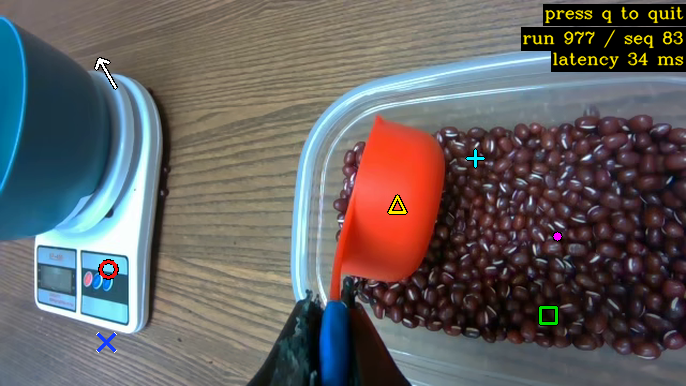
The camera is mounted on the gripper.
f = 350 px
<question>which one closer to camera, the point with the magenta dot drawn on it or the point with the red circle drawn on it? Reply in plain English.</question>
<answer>Comparing the point with the magenta dot drawn on it and the point with the red circle drawn on it, the smaller distance from the camera belongs to the point with the magenta dot drawn on it.</answer>
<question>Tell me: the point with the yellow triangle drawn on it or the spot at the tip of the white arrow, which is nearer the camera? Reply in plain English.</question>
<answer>Of the point with the yellow triangle drawn on it and the spot at the tip of the white arrow, the shallower in depth is the point with the yellow triangle drawn on it.</answer>
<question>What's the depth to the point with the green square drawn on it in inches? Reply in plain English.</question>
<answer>From where the picture was taken, the point with the green square drawn on it is about 5.5 inches away.</answer>
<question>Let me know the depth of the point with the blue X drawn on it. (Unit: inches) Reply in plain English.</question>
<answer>The estimated depth of the point with the blue X drawn on it from the camera is 12.0 inches.</answer>
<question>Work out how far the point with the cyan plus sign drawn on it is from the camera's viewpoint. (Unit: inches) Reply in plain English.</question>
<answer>The camera sees the point with the cyan plus sign drawn on it at a depth of 6.2 inches.</answer>
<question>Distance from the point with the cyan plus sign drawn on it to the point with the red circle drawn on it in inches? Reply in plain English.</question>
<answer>The distance of the point with the red circle drawn on it from the point with the cyan plus sign drawn on it is about 11.6 inches.</answer>
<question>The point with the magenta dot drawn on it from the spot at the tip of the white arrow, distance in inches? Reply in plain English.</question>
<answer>The direct distance between the point with the magenta dot drawn on it and the spot at the tip of the white arrow works out to 17.7 inches.</answer>
